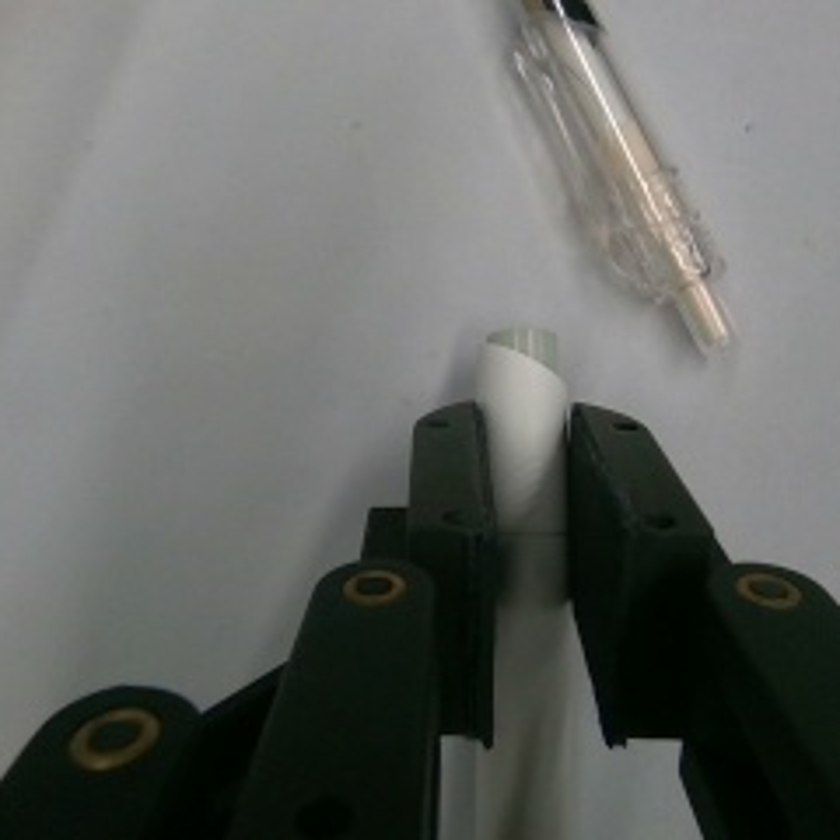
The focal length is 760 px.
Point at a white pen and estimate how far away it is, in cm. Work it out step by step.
Pixel: (642, 218)
Edge pixels: (571, 201), (655, 158)
Span in pixels = √((655 − 571)² + (201 − 158)²) = 94 px
Actual span ≈ 1.5 cm
Distance from the camera = focal length × actual span / span in pixels = 760 × 1.5 / 94 = 12.1 cm
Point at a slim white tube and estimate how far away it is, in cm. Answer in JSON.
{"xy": [526, 789], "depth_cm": 8.5}
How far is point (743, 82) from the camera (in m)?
0.130
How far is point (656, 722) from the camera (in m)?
0.076
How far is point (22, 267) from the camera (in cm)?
12.7
